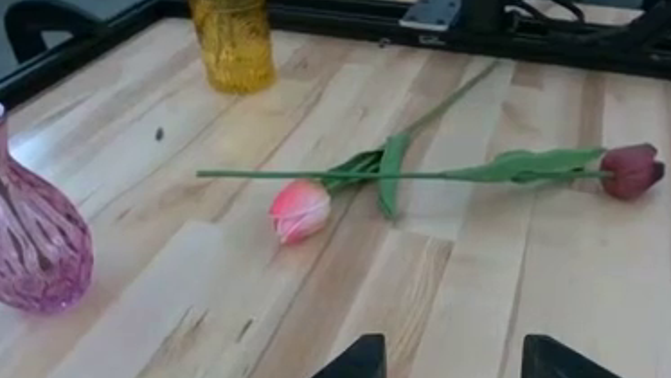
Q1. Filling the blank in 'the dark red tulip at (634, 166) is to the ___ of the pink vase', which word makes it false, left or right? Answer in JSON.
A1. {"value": "left"}

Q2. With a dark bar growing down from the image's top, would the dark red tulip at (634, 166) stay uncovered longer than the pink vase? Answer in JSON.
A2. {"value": "no"}

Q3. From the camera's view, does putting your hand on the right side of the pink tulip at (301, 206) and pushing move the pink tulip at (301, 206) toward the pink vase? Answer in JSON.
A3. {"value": "yes"}

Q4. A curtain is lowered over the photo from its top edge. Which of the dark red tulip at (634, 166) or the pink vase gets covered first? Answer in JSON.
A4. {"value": "the dark red tulip"}

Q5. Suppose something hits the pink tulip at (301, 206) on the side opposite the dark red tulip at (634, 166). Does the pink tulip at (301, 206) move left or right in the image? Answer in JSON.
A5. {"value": "right"}

